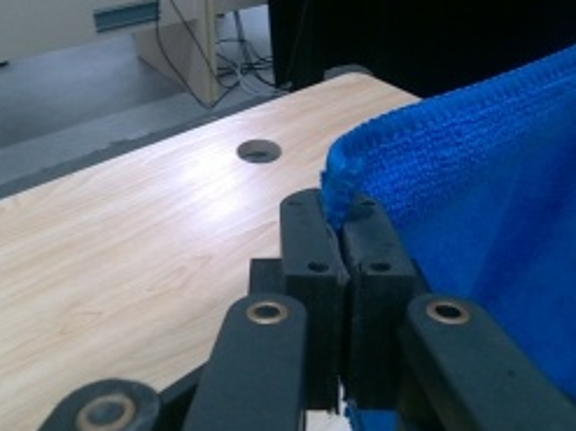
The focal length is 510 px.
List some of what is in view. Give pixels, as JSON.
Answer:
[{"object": "blue cloth", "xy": [537, 189]}]

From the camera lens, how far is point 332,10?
5.144 ft

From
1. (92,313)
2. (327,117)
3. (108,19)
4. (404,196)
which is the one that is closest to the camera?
(404,196)

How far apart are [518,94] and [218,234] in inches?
14.05

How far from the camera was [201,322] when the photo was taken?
1.234 ft

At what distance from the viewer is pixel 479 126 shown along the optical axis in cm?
11.5

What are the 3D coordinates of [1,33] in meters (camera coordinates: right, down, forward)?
(-0.779, -0.494, 1.333)

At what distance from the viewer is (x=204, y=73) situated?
1.835 metres

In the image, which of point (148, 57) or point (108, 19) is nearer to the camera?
point (108, 19)

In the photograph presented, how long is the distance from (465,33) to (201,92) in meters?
0.996

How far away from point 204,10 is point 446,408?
1775 millimetres

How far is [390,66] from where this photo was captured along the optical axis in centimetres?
149.4

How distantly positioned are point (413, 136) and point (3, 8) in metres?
1.525

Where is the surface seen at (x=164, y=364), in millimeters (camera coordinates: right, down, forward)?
(-85, 102, 347)

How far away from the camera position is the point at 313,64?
1.681m

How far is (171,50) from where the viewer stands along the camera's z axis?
1.930 m

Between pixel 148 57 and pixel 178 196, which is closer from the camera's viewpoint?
pixel 178 196

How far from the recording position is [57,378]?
335 millimetres
